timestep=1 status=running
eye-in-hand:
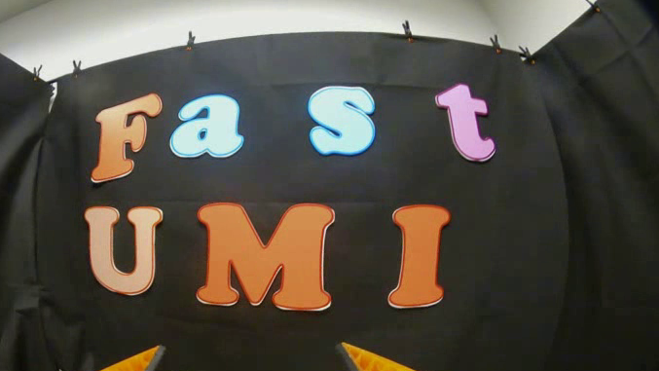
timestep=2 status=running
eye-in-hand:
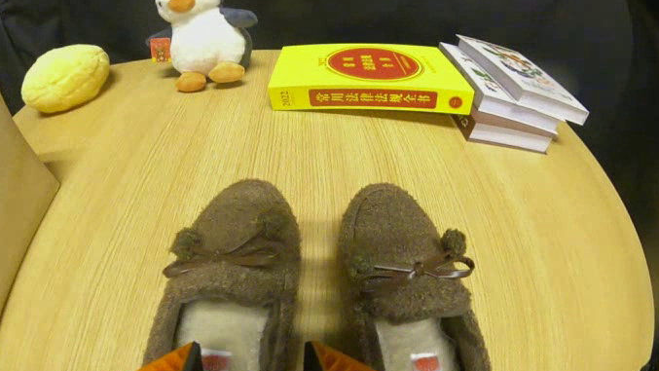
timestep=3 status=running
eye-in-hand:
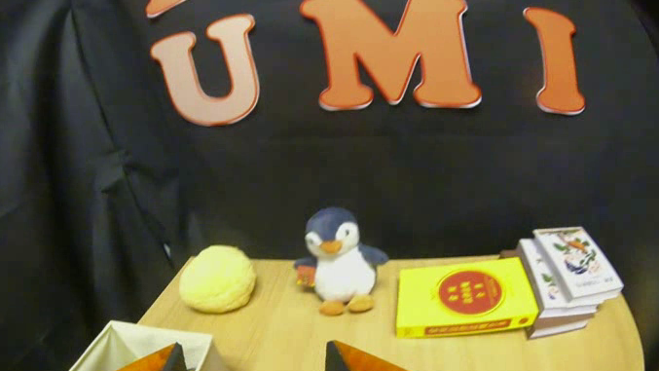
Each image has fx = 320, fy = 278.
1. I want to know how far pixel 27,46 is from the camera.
approx. 523 mm
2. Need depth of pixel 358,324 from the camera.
approx. 556 mm
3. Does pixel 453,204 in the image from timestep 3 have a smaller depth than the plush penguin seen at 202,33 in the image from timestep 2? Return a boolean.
false
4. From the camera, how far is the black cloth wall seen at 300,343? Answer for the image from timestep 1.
approx. 805 mm
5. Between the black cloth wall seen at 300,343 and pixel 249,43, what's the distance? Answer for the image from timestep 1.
approx. 1200 mm
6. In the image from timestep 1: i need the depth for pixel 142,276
approx. 858 mm
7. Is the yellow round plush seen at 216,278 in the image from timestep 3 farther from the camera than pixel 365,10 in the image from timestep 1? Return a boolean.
false
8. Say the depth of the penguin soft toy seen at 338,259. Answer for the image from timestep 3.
approx. 586 mm
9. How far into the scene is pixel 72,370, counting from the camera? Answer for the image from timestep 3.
approx. 263 mm
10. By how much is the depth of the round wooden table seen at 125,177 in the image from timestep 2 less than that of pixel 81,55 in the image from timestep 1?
863 mm
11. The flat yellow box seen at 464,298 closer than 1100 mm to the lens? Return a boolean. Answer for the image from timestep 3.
true
